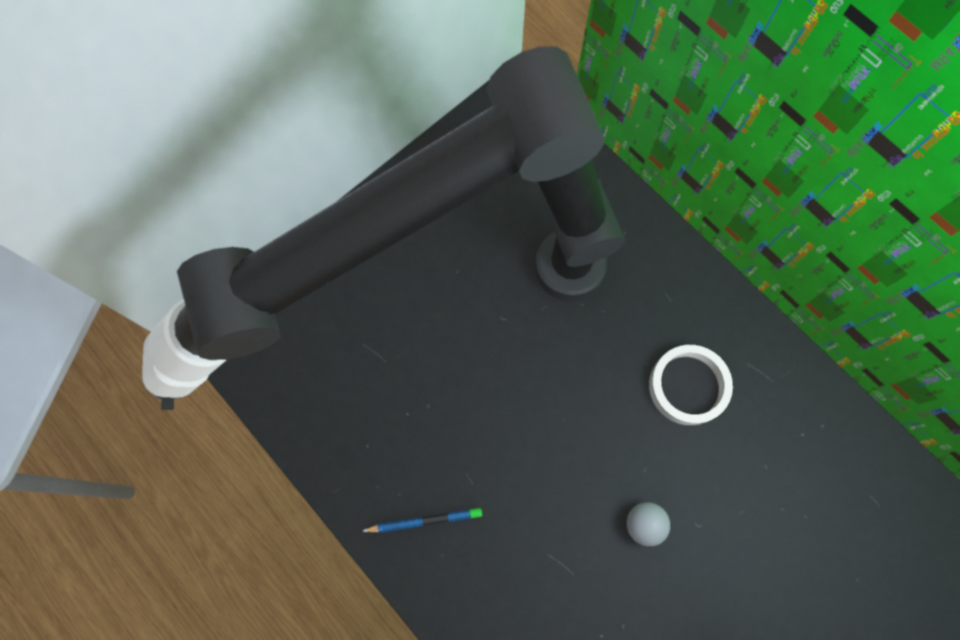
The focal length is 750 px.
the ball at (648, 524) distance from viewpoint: 823 mm
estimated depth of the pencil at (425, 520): 864 mm
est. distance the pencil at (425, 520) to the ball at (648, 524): 252 mm
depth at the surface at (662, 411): 895 mm
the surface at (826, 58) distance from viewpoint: 837 mm
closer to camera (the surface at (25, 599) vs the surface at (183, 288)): the surface at (183, 288)
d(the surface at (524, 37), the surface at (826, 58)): 1156 mm
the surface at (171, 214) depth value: 755 mm
